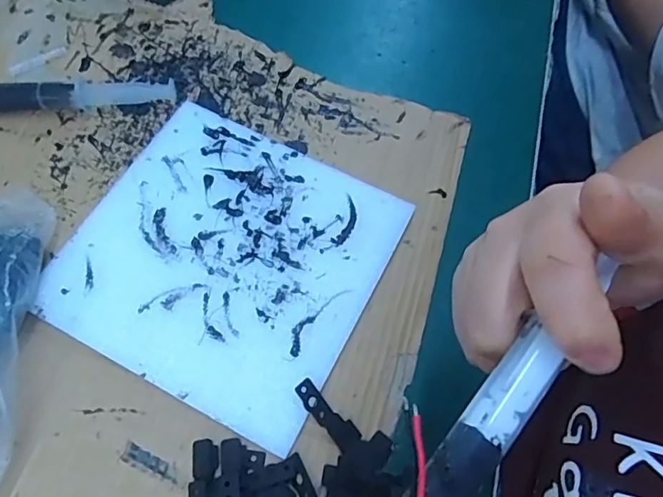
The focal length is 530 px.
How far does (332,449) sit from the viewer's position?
1.063ft

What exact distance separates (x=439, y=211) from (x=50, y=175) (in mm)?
296

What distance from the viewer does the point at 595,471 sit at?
23.0 centimetres

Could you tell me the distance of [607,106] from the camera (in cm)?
65.4

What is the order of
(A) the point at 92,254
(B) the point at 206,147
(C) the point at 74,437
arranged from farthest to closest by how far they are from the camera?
(B) the point at 206,147 → (A) the point at 92,254 → (C) the point at 74,437

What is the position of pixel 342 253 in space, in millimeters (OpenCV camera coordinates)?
(8, 4, 371)

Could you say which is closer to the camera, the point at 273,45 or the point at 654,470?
the point at 654,470

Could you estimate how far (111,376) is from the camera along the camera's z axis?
32.7cm

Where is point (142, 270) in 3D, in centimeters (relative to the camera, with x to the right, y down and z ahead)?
(-12.9, 1.5, 35.0)

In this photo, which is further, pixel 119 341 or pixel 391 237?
pixel 391 237

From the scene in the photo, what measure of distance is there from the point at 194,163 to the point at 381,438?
0.233 metres

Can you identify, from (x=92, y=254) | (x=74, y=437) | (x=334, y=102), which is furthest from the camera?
(x=334, y=102)

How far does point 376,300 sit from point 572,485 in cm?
16.0

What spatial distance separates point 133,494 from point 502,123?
387 mm

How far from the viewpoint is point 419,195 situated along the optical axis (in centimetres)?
41.0

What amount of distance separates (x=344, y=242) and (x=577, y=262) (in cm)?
22.0

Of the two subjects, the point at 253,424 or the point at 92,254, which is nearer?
the point at 253,424

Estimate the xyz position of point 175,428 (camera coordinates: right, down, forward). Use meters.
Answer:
(-0.096, 0.111, 0.317)

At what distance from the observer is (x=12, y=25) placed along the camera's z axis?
1.448 ft

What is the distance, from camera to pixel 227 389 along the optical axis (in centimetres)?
32.2

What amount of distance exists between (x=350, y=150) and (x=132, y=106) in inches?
7.08

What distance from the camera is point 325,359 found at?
33.8 centimetres

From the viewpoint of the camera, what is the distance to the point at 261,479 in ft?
1.002
